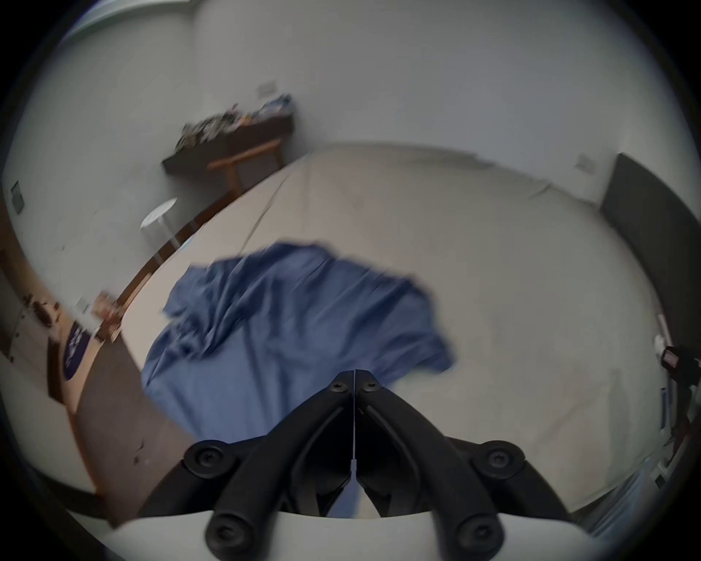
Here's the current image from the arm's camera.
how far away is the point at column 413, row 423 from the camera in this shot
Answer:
6.1cm.
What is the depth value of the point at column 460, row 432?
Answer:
21.0cm.
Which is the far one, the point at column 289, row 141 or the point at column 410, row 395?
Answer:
The point at column 289, row 141.
